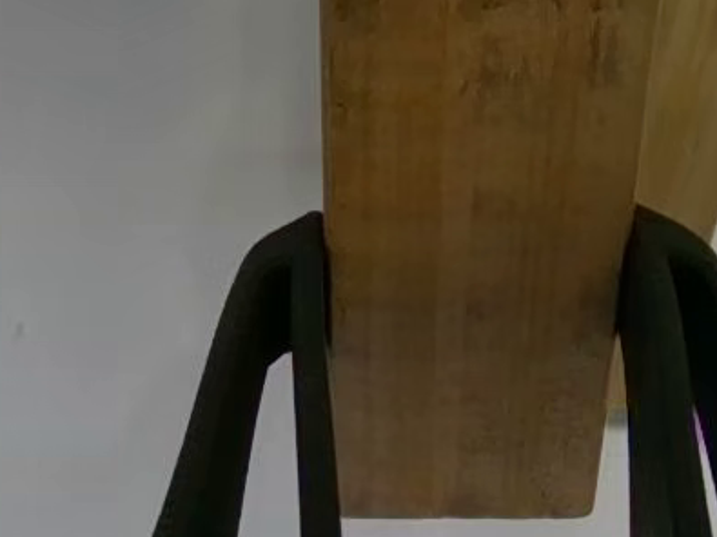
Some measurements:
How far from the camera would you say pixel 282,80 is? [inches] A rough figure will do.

9 in

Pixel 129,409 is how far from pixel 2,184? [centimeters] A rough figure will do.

5 cm

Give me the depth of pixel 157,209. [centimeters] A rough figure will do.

24 cm

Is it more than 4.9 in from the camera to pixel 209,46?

Yes

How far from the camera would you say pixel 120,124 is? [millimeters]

231 mm

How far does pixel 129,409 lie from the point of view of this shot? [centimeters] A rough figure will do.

25 cm

